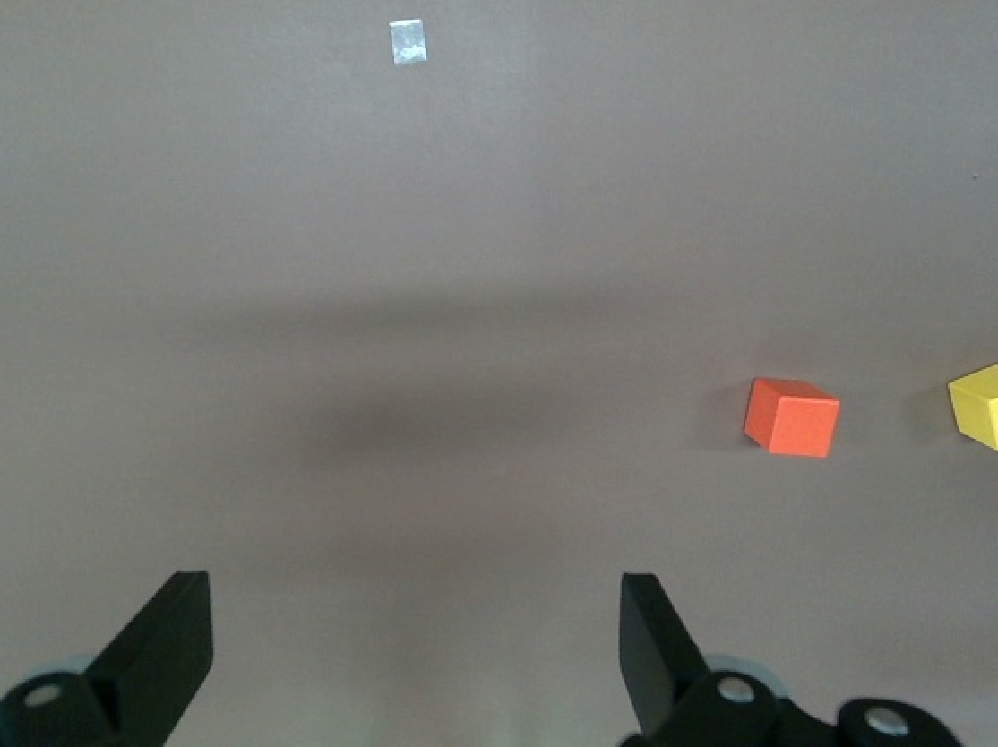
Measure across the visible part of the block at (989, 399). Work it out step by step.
Actual span ≈ 6.6 cm
Edges: (989, 368), (989, 445)
Apparent span = 445 - 368 = 77 px
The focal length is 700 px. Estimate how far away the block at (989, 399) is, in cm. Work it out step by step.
Distance from the camera = focal length * actual span / apparent span = 700 * 6.6 / 77 = 60.0 cm
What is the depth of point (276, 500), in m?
0.589
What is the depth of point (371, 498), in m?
0.593
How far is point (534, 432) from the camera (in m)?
0.588
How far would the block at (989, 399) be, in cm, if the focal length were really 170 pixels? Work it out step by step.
Distance from the camera = focal length * actual span / apparent span = 170 * 6.6 / 77 = 14.6 cm
